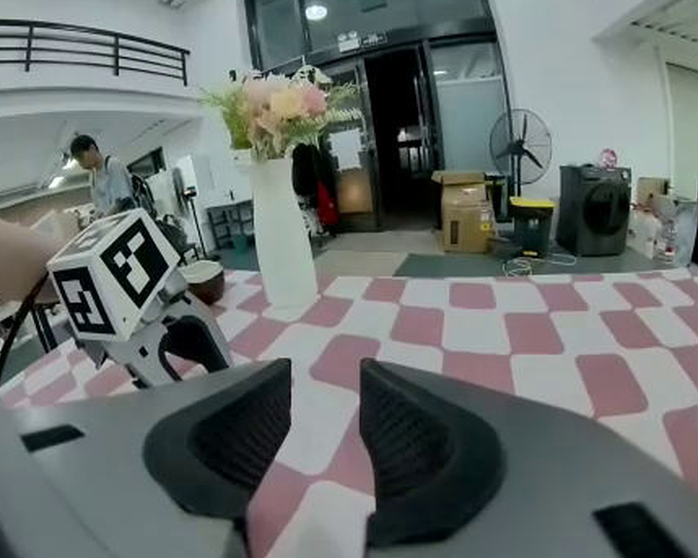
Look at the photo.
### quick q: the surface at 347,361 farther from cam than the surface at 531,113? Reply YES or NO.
NO

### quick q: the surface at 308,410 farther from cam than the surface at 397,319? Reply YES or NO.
NO

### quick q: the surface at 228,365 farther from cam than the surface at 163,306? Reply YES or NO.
YES

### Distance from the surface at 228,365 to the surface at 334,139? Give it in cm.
352.3 centimetres

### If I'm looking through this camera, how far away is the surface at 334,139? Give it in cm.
311.1 centimetres

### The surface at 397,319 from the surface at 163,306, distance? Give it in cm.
28.2 centimetres

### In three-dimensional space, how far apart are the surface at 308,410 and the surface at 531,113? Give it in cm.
317.9 centimetres

